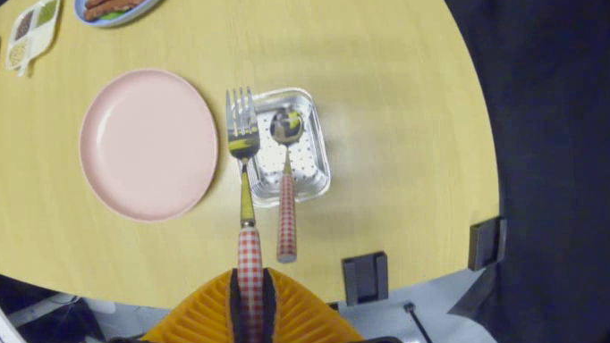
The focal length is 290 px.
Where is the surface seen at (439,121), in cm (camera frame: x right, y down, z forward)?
(17.5, -6.8, 33.6)

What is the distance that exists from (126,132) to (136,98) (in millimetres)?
54

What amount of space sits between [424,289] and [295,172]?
3.943 ft

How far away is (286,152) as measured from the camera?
1.057 feet

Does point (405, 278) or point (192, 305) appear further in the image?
point (405, 278)

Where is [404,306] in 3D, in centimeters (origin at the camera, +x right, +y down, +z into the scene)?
(49.5, 73.9, 116.3)

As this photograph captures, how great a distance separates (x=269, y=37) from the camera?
32.4cm

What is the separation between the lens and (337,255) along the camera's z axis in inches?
13.59

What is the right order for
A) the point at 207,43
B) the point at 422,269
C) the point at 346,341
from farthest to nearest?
the point at 422,269 > the point at 207,43 > the point at 346,341

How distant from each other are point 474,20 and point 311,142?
73.2 centimetres

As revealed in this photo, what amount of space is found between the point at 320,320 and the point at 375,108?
29.1 centimetres

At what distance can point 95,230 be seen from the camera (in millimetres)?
338

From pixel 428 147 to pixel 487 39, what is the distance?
60.4 centimetres

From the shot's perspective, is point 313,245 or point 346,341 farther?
point 313,245

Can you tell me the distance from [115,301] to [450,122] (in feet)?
1.912

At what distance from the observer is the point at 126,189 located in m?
0.329

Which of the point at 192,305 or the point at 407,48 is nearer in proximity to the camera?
the point at 192,305

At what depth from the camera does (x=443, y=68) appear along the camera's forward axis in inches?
13.03

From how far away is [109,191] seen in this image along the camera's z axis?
32.1 cm

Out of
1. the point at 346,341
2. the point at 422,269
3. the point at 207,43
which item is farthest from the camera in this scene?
the point at 422,269

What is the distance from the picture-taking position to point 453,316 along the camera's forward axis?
46.19 inches

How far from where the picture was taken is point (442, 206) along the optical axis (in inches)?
13.53

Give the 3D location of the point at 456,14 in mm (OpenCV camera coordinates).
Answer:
(474, -502, 634)
